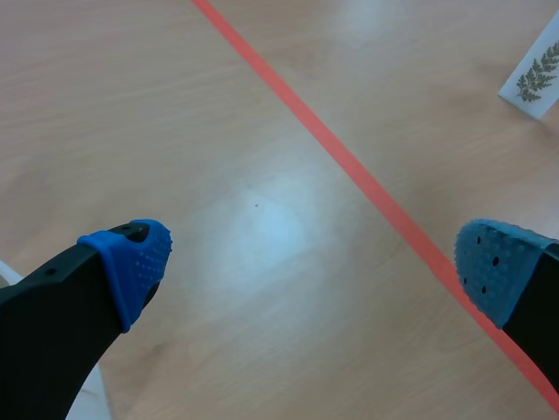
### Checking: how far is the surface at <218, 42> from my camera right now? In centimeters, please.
40.7 centimeters or so.

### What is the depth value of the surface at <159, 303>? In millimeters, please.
240 millimeters from the camera.

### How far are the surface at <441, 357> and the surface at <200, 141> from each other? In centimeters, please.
Roughly 25.6 centimeters in a straight line.

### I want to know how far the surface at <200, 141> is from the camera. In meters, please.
About 0.324 meters from the camera.

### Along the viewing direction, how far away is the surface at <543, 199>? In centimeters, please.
32.7 centimeters from the camera.

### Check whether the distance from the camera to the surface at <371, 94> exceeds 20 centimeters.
Yes

